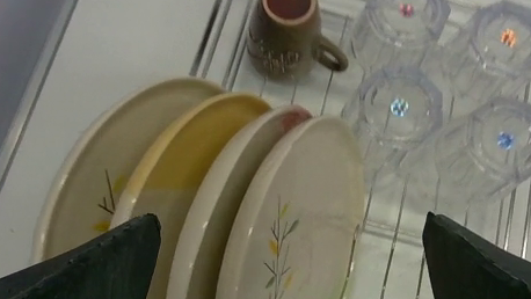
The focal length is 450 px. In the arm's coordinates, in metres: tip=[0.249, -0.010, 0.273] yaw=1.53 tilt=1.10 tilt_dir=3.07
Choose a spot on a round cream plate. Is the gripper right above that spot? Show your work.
Round cream plate: at (288, 252)
Where the gripper would land: (282, 261)
Offset right in the picture ≈ 0.003 m
Offset up in the picture ≈ 0.006 m
Picture right, in the arm's axes = (cos(yaw), sin(yaw)) = (cos(1.53), sin(1.53)) = (0.041, 0.999)
Picture up, in the arm's axes = (-sin(yaw), cos(yaw)) = (-0.999, 0.041)
Move = offset right × picture right + offset up × picture up = 0.003 × (0.041, 0.999) + 0.006 × (-0.999, 0.041) = (-0.006, 0.003) m
Goal = tip + move = (0.249, -0.010) + (-0.006, 0.003) = (0.243, -0.007) m
Length of the move = √((-0.006)² + 0.003²) = 0.007 m
Lined up (within 0.02 m)? 0.007 < 0.02, so yes
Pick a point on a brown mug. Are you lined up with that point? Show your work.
Brown mug: at (285, 43)
Where the gripper would land: (282, 261)
Offset right in the picture ≈ 0.001 m
Offset up in the picture ≈ 0.171 m
Picture right, in the arm's axes = (cos(yaw), sin(yaw)) = (cos(1.53), sin(1.53)) = (0.041, 0.999)
Picture up, in the arm's axes = (-sin(yaw), cos(yaw)) = (-0.999, 0.041)
Move = offset right × picture right + offset up × picture up = 0.001 × (0.041, 0.999) + 0.171 × (-0.999, 0.041) = (-0.171, 0.008) m
Goal = tip + move = (0.249, -0.010) + (-0.171, 0.008) = (0.078, -0.002) m
Length of the move = √((-0.171)² + 0.008²) = 0.171 m
Lined up (within 0.02 m)? 0.171 ≥ 0.02, so no
